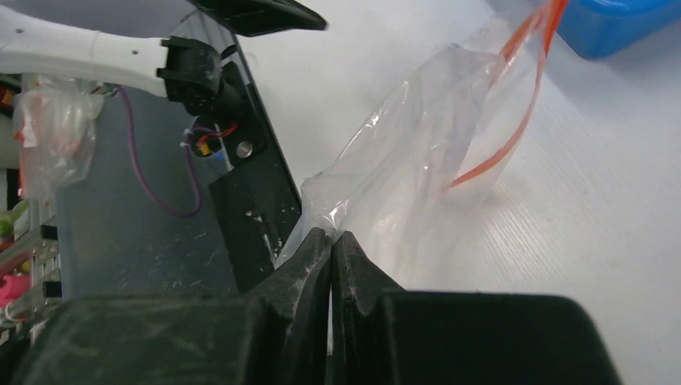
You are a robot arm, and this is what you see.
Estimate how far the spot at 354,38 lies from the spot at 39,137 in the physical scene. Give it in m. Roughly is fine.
0.67
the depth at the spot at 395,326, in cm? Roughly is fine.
4
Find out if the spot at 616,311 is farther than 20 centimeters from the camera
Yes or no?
Yes
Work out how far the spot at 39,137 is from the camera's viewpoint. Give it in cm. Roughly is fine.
70
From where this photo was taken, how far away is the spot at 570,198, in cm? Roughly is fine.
37
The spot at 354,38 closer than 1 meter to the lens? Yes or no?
Yes
